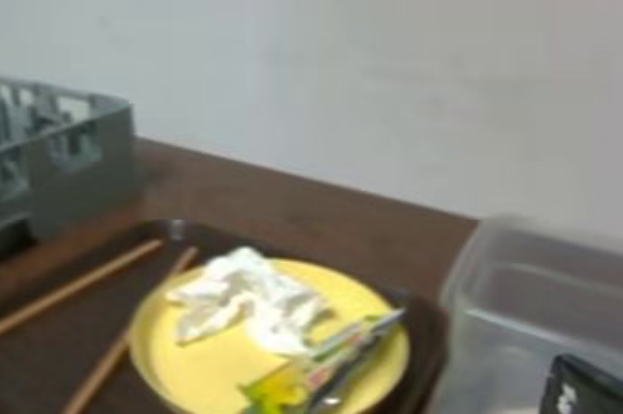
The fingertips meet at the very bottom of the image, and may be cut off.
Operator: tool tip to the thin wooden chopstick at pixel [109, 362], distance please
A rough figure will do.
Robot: 0.32 m
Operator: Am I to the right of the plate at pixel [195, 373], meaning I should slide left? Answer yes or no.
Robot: yes
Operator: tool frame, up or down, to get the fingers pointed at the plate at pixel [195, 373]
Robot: down
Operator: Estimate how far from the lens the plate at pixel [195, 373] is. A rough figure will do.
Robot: 0.39 m
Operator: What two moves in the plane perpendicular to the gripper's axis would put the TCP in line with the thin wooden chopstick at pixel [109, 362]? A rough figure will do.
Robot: left 0.09 m and down 0.19 m
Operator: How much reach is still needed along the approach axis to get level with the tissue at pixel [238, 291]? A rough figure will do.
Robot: 0.30 m
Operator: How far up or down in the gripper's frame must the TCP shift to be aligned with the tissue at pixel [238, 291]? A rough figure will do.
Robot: down 0.18 m
